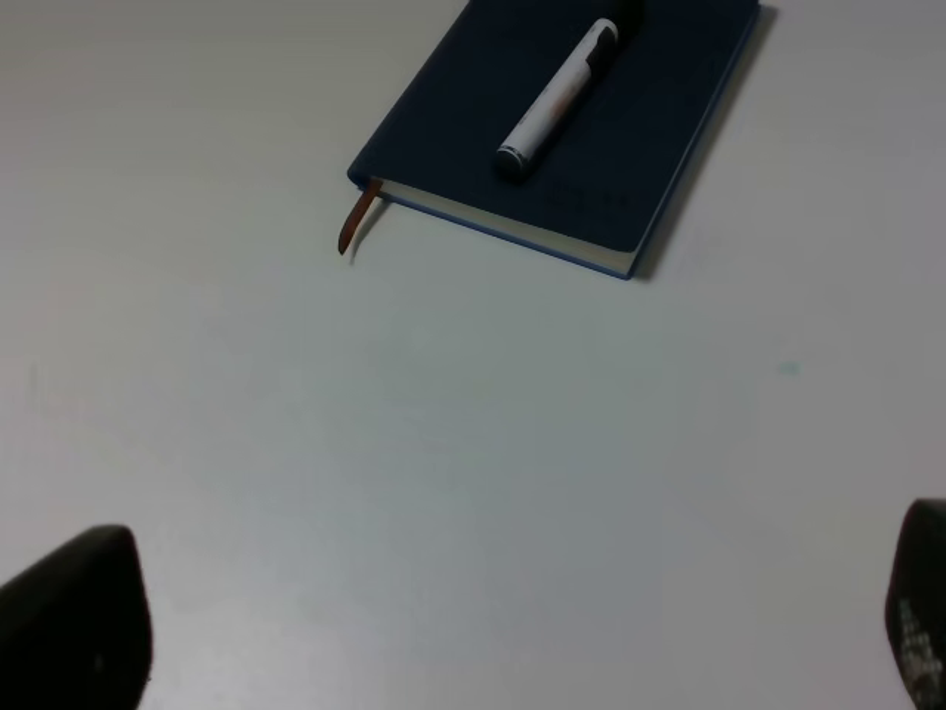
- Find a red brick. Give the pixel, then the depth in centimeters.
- I'd need a view that shows the red brick, and this one doesn't.
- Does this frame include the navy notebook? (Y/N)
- Y
